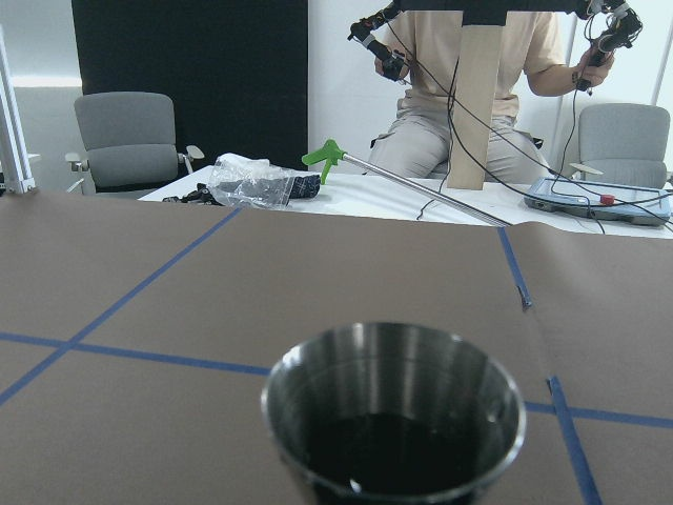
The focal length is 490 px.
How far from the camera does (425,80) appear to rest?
1.686 m

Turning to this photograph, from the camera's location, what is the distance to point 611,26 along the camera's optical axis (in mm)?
1150

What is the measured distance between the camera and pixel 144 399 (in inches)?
14.20

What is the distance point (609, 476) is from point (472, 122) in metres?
1.061

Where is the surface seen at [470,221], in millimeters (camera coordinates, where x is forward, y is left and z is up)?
(1048, -286, 72)

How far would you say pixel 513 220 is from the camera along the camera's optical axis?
1.071 metres

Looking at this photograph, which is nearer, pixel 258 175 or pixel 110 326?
pixel 110 326

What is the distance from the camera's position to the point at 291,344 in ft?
1.405

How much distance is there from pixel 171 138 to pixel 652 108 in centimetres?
227.0

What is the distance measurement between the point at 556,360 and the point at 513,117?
1442 mm

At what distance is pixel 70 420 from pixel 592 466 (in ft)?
1.140

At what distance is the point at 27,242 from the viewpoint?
0.642 m

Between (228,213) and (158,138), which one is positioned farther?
(158,138)

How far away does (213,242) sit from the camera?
649mm

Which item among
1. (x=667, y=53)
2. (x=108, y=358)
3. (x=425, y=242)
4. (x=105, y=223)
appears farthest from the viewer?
(x=667, y=53)

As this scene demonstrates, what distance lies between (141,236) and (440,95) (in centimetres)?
128.8

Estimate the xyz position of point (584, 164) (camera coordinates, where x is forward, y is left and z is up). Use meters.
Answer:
(2.266, -1.146, 0.420)

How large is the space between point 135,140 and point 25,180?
163.8cm

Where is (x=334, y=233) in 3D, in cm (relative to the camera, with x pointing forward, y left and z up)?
(68.7, 0.3, 3.1)

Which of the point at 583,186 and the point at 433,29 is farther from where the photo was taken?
the point at 433,29

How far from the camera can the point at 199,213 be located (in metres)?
0.760

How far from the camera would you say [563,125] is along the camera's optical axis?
7.896 feet

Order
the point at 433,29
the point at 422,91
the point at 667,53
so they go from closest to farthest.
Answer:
1. the point at 433,29
2. the point at 422,91
3. the point at 667,53
